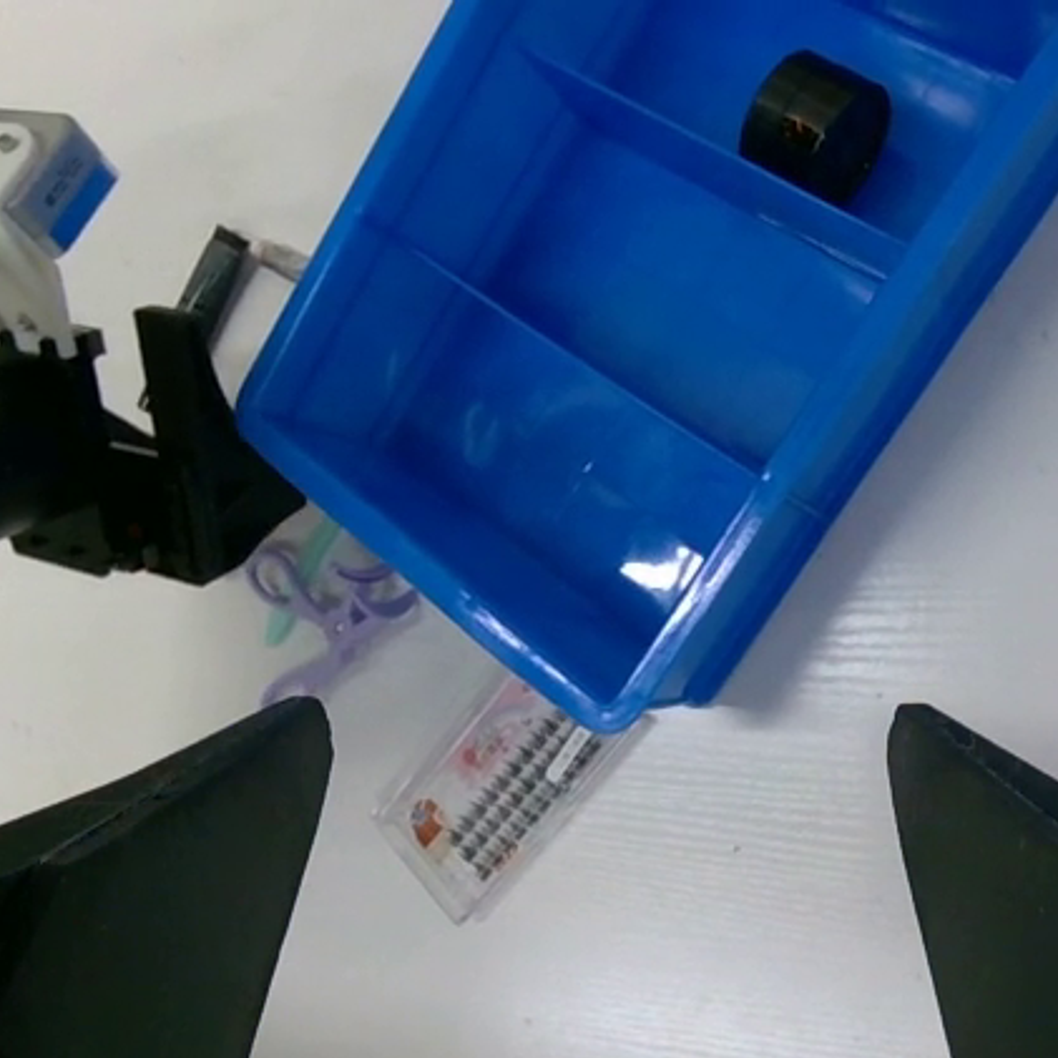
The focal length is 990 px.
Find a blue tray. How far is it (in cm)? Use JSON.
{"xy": [624, 275], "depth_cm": 39.4}
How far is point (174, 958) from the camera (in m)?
0.102
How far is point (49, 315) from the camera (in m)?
0.310
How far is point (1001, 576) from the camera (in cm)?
33.5
